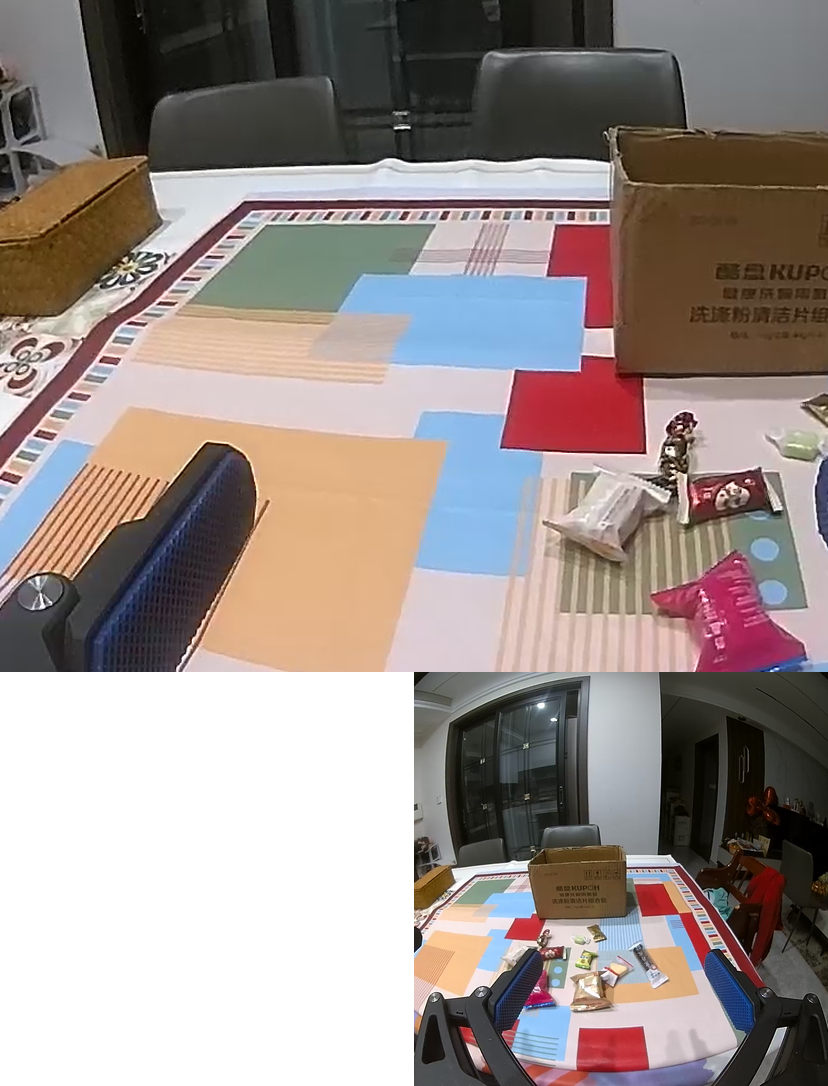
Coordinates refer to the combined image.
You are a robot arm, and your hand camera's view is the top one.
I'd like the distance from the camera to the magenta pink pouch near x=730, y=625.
27.4 cm
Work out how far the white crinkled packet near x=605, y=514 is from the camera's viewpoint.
35.2 cm
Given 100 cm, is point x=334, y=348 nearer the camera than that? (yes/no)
Yes
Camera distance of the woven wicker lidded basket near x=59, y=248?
68.2 cm
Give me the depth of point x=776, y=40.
132.9 cm
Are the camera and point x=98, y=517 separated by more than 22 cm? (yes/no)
Yes
